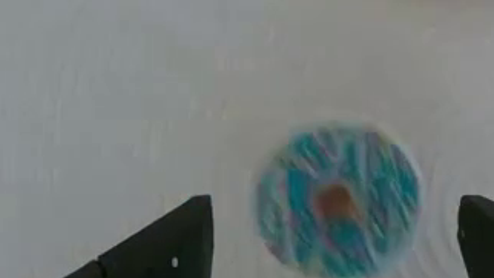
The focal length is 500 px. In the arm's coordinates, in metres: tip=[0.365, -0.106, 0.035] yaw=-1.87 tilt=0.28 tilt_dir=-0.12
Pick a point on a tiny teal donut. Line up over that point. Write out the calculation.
Tiny teal donut: pixel (338, 201)
Going straight down, the gripper lands at: (333, 181)
Offset right in the image ≈ 0.001 m
Offset up in the image ≈ -0.006 m
Image right, in the arm's axes = (cos(yaw), sin(yaw)) = (cos(-1.87), sin(-1.87)) = (-0.295, -0.956)
Image up, in the arm's axes = (-sin(yaw), cos(yaw)) = (0.956, -0.295)
Move = offset right × image right + offset up × image up = 0.001 × (-0.295, -0.956) + (-0.006) × (0.956, -0.295) = (-0.006, 0.001) m
Target = tip + move = (0.365, -0.106) + (-0.006, 0.001) = (0.359, -0.105) m
Distance to move = √((-0.006)² + 0.001²) = 0.006 m
Lined up already (within 0.02 m)? 0.006 < 0.02, so yes
